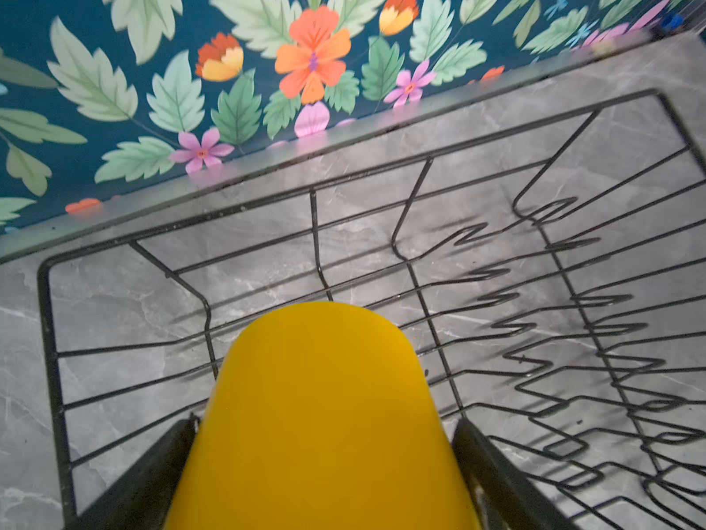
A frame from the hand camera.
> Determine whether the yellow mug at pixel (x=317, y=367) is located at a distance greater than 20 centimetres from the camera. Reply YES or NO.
NO
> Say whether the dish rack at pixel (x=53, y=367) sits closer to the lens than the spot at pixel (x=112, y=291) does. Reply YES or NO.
YES
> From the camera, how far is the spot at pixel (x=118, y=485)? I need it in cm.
6.3 centimetres
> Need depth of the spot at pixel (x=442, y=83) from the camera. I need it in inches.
14.9 inches
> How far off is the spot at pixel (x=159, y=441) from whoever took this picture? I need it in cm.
7.8 centimetres
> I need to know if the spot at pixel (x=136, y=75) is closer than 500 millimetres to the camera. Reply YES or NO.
YES
